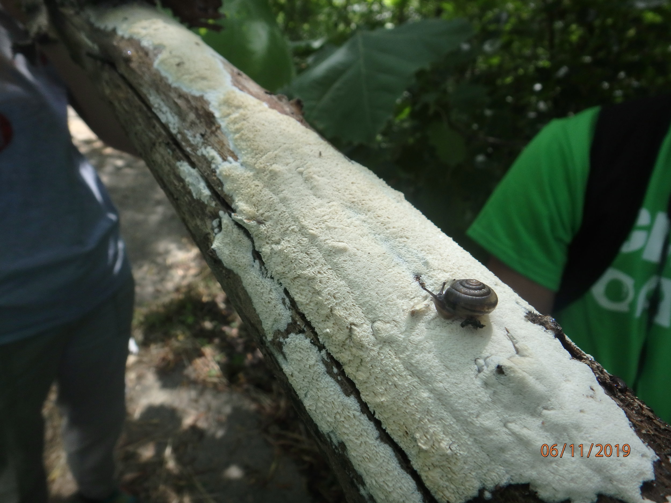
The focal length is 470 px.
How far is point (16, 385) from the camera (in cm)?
25.3
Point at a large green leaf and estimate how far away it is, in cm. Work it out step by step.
Location: (372, 76)
Opposite edges: (306, 118), (462, 20)
Span in the image = sqrt((462 - 306)^2 + (118 - 20)^2) = 184 px
True span ≈ 11.0 cm
Depth = focal length * true span / span in the image = 470 * 11.0 / 184 = 28.1 cm
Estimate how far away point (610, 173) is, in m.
0.244
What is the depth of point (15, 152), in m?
0.238
